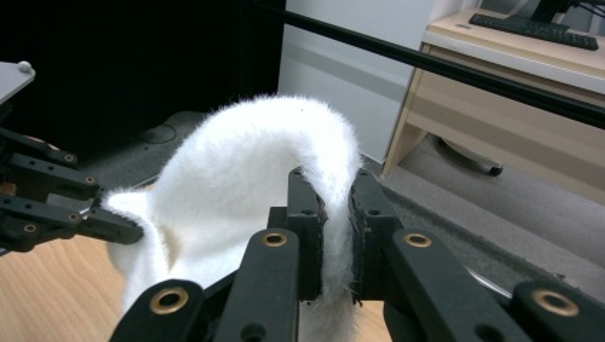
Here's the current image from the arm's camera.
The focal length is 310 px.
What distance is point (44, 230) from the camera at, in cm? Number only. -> 18.5
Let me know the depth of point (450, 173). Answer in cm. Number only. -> 163.7
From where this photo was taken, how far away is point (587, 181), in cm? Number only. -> 106.1
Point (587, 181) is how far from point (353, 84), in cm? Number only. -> 94.7
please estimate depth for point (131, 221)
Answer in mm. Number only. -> 223
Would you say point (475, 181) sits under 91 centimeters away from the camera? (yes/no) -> no
